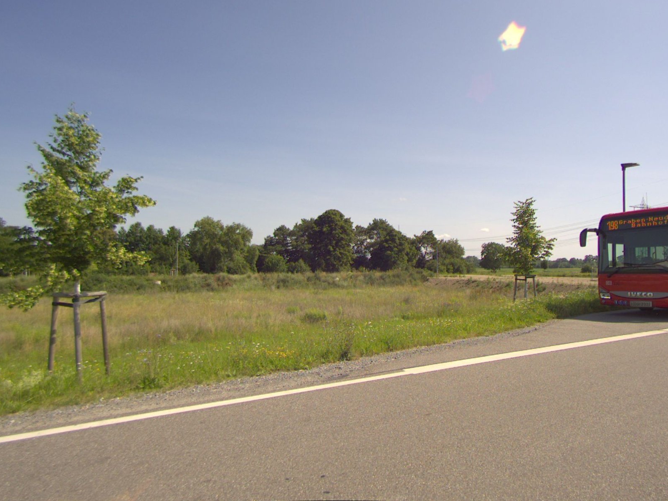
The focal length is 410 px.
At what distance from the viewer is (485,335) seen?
828 centimetres

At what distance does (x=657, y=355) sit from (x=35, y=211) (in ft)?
32.0

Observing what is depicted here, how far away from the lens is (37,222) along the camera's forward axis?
18.7ft

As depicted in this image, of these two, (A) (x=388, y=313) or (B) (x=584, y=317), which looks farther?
(A) (x=388, y=313)

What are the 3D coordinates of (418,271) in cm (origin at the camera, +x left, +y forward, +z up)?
(-1363, 6622, -332)

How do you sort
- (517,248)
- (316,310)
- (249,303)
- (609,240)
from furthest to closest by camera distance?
(249,303) → (316,310) → (517,248) → (609,240)

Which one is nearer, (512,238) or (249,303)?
(512,238)

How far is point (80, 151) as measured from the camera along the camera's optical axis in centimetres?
633

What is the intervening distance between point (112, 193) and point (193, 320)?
1741cm

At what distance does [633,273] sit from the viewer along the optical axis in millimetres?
11074

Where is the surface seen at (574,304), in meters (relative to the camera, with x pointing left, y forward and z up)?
(-7.54, 12.74, -1.63)

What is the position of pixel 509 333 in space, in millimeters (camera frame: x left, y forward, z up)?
(-3443, 7962, -1560)

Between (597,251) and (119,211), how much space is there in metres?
13.2

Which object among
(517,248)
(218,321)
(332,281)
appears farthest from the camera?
(332,281)

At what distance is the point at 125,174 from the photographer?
6.43 meters

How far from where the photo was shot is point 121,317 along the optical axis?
24.6 m

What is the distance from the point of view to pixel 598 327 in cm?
865

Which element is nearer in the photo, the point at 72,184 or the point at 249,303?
the point at 72,184

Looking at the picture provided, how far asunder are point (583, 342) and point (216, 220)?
70.8 m

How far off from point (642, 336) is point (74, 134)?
10224 millimetres

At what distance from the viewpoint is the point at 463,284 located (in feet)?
164

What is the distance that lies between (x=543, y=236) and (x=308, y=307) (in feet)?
49.0

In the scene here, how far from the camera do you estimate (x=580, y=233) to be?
40.9 ft
